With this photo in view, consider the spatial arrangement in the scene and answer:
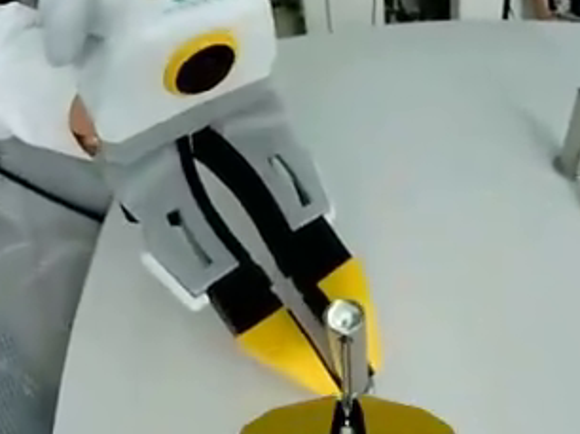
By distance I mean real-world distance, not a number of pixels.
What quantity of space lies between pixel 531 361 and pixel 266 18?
180mm

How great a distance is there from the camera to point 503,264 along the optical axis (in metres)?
0.20

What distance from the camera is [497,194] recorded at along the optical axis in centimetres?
23.4

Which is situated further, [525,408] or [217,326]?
[217,326]

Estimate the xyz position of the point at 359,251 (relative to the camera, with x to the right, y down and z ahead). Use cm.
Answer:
(3.8, 1.9, 22.1)

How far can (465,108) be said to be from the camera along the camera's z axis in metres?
0.31

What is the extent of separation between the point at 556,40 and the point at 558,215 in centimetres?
36.5

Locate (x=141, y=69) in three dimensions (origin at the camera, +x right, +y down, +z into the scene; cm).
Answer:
(-4.5, -4.4, 11.0)

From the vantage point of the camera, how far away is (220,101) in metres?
0.15

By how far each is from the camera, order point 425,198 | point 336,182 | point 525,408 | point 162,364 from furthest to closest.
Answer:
1. point 336,182
2. point 425,198
3. point 162,364
4. point 525,408

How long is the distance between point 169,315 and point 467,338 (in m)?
0.15

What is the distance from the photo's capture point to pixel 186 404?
0.17 meters

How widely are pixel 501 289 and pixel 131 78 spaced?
0.626 feet

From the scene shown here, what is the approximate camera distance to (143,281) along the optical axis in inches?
9.16

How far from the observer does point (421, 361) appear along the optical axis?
16.7 cm

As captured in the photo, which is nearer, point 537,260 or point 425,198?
point 537,260

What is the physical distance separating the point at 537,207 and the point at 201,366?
0.22 meters

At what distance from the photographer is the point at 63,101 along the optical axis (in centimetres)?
17.2

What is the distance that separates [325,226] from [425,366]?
0.257 feet

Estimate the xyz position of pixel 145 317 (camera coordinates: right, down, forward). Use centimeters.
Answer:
(-8.2, 5.6, 21.2)

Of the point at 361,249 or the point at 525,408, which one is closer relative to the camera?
the point at 525,408

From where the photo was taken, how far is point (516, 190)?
0.23 meters

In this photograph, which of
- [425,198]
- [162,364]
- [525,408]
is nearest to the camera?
[525,408]
